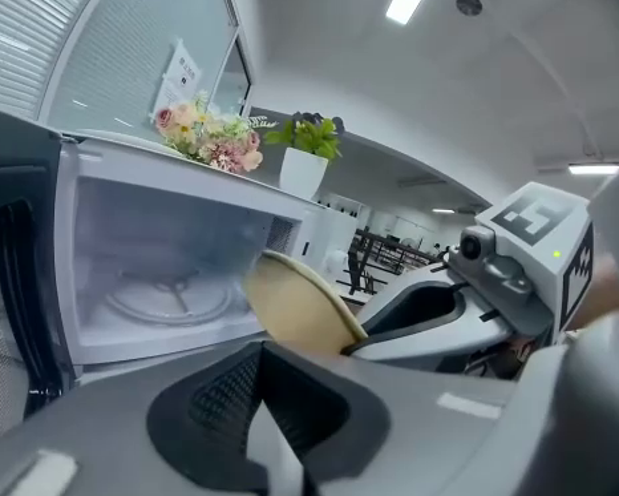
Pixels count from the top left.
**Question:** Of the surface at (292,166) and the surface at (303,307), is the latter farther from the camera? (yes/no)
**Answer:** No.

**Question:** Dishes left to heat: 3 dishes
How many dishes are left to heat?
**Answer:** There are 3 dishes left to heat.

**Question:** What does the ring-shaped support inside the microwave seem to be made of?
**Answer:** The ring-shaped support seems to be made of plastic or glass.

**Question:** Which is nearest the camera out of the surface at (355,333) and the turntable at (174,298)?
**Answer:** The surface at (355,333).

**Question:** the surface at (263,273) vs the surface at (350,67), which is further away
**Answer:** The surface at (350,67).

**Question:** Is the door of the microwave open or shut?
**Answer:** Open

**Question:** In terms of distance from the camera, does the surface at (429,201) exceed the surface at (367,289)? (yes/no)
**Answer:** Yes.

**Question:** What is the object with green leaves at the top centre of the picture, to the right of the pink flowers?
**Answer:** A plant in a white pot

